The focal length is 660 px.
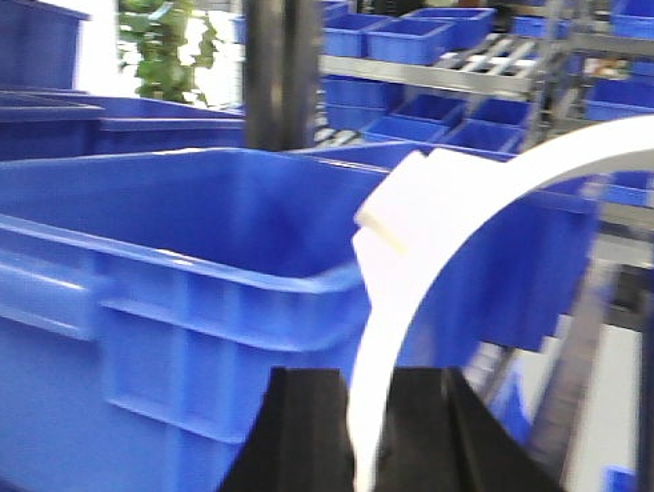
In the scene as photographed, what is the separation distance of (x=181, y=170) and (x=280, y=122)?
0.388 m

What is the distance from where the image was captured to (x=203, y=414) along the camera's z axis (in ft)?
1.039

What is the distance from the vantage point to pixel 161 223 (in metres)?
0.646

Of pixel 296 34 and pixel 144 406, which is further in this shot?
pixel 296 34

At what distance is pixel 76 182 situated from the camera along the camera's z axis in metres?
0.546

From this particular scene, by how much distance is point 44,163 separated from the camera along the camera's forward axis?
1.697 feet

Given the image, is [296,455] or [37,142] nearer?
[296,455]

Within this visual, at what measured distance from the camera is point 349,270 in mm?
304

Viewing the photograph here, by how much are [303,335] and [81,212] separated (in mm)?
333

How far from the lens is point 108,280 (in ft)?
1.042

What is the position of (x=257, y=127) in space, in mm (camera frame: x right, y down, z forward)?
(-106, -184, 1024)

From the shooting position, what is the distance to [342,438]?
0.313 ft

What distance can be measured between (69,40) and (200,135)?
50.1cm

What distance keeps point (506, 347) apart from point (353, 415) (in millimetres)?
639

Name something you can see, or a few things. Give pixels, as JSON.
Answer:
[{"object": "like white band", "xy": [500, 174]}]

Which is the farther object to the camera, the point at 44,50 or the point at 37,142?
the point at 44,50

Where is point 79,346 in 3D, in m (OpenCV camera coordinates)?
(-0.124, 0.050, 0.342)

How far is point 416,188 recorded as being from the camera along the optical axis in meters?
0.127
